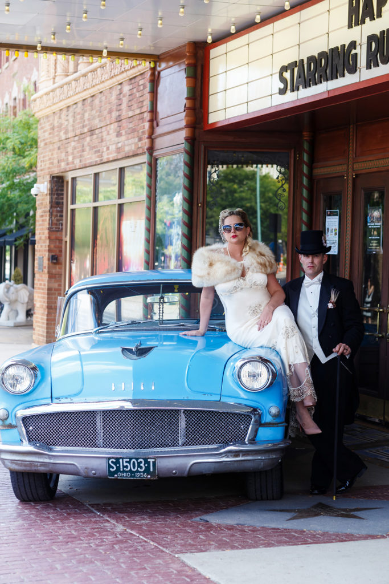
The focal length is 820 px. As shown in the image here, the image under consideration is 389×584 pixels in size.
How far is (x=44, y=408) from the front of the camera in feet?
16.1

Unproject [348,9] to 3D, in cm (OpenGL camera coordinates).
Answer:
(138, 252, -732)

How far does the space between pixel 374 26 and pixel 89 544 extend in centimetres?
490

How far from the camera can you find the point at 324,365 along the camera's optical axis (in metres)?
5.53

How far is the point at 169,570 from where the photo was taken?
401 centimetres

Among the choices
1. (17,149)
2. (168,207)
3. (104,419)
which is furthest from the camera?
(17,149)

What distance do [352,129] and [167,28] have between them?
8.02ft

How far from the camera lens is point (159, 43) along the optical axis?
10242 mm

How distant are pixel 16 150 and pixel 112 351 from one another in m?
19.8

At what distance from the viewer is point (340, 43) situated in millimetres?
7504

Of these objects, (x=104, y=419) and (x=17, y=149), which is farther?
(x=17, y=149)

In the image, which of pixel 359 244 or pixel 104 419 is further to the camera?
pixel 359 244

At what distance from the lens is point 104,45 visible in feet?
33.9

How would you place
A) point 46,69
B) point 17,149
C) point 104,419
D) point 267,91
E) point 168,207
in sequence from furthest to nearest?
point 17,149
point 46,69
point 168,207
point 267,91
point 104,419

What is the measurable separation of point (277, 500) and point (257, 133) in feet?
18.7

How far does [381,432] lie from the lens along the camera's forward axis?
8016 mm

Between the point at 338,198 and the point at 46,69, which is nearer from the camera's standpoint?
the point at 338,198

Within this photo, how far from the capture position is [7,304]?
70.3 feet

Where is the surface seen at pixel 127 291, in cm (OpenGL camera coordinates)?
(-52, 0, -632)

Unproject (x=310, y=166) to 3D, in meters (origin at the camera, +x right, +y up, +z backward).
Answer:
(1.38, 1.48, -9.75)

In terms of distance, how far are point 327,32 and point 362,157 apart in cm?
158

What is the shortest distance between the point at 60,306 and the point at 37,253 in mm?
9959

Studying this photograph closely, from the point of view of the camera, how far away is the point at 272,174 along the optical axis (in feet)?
33.2
